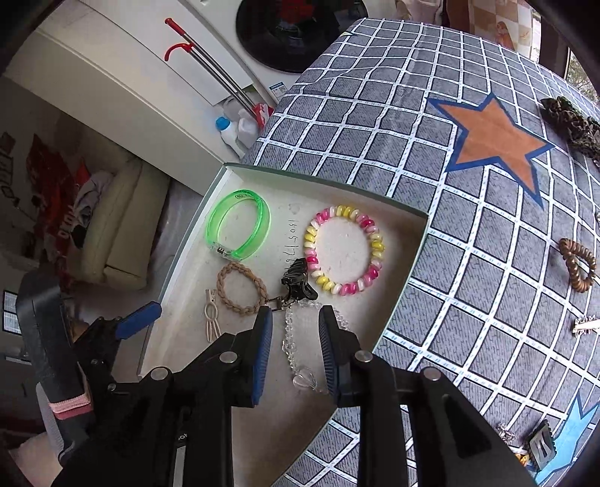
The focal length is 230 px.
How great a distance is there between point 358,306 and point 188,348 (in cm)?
19.2

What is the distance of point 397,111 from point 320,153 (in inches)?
3.92

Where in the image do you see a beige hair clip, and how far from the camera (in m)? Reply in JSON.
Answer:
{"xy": [212, 315], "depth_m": 0.221}

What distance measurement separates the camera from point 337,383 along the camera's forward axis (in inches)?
2.68

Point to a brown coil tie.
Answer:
[579, 268]

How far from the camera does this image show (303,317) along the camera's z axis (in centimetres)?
18.0

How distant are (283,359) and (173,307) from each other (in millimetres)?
151

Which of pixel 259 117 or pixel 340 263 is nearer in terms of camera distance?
pixel 340 263

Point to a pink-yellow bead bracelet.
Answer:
(345, 249)

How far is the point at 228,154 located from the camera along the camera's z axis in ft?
3.184

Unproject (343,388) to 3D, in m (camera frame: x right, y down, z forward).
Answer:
(0.016, 0.044, 0.066)

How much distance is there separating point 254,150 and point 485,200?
9.86 inches

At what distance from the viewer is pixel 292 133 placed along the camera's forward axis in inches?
9.53

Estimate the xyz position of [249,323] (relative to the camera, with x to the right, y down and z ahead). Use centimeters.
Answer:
(-4.1, 6.2, 20.0)

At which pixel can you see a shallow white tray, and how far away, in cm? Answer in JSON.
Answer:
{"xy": [180, 262], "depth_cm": 23.3}

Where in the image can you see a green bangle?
(238,229)

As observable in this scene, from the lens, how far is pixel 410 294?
0.153 m

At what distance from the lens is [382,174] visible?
18.5cm

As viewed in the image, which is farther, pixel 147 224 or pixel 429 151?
pixel 147 224

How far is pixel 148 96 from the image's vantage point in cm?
53.3

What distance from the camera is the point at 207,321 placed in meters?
0.221

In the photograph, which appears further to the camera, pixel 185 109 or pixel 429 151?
pixel 185 109

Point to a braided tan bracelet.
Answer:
(242,289)
